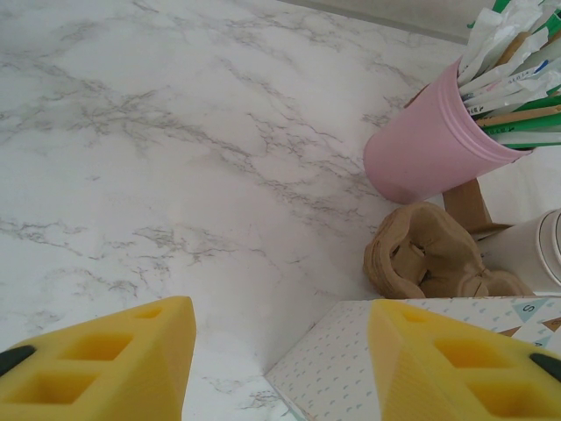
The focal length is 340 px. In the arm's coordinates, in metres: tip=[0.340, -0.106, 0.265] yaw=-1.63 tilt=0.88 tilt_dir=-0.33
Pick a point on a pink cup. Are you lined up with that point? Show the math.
Pink cup: at (431, 149)
Spot straight below the gripper: (202, 321)
Error right in the picture ~ 0.197 m
Error up in the picture ~ 0.161 m
Picture right, in the arm's axes = (cos(yaw), sin(yaw)) = (cos(-1.63), sin(-1.63)) = (-0.059, -0.998)
Picture up, in the arm's axes = (-sin(yaw), cos(yaw)) = (0.998, -0.059)
Move = error right * picture right + error up * picture up = 0.197 * (-0.059, -0.998) + 0.161 * (0.998, -0.059) = (0.149, -0.206) m
Goal = tip + move = (0.340, -0.106) + (0.149, -0.206) = (0.489, -0.312) m
Length of the move = sqrt(0.149**2 + (-0.206)**2) = 0.254 m
Lined up (within 0.02 m)? 0.254 >= 0.02, so no
